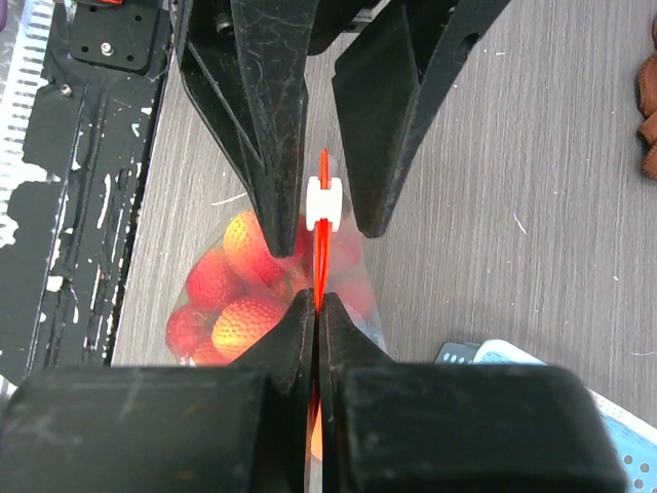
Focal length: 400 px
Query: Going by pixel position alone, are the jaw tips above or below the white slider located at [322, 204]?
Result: Below
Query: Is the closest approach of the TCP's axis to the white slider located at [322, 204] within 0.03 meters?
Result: No
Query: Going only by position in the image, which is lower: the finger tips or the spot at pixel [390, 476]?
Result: The spot at pixel [390, 476]
